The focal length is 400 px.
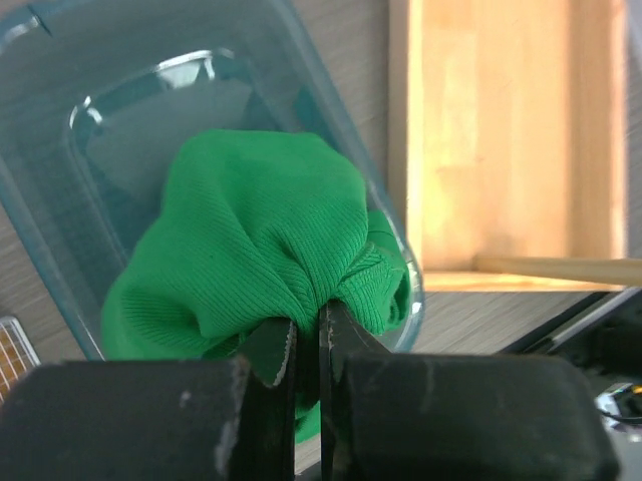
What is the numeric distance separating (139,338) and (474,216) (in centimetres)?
36.5

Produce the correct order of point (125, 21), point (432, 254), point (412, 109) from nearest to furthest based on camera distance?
point (125, 21)
point (412, 109)
point (432, 254)

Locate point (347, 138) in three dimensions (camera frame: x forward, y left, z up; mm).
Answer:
(312, -20, 82)

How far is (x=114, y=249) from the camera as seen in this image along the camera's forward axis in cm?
34.6

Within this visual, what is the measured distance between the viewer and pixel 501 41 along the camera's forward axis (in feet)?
1.376

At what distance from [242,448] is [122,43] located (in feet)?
1.211

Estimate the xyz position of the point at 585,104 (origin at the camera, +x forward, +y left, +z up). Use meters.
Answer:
(0.423, -0.286, 0.150)

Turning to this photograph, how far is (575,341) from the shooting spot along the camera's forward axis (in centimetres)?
43.1

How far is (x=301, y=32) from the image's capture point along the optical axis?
0.303 m

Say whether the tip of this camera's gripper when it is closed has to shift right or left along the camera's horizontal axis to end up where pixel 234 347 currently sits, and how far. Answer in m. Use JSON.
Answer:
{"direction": "left", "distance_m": 0.023}

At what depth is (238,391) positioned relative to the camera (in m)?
0.034

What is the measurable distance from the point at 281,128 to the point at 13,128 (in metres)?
0.212

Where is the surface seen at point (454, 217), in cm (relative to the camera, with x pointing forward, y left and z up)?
(40.5, -13.7, 2.5)

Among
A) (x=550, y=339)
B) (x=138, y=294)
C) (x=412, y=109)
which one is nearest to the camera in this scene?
(x=138, y=294)

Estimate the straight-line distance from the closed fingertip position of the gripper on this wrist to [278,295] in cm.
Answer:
4.1

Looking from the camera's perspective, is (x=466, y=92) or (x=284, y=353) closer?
(x=284, y=353)

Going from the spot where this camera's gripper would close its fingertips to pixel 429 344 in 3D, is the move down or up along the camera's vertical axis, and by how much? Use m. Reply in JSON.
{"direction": "down", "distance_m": 0.087}

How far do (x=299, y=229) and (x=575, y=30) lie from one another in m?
0.484

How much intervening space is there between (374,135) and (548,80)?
21.0 centimetres

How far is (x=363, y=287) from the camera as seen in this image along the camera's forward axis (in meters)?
0.118

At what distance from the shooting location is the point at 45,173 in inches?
12.19

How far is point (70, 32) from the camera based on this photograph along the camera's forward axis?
0.946ft

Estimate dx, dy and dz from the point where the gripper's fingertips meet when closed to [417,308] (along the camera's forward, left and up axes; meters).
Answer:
(0.162, -0.079, -0.034)

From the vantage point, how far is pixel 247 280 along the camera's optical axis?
0.362 feet

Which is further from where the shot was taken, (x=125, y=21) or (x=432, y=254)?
(x=432, y=254)

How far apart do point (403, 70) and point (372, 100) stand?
0.044 m
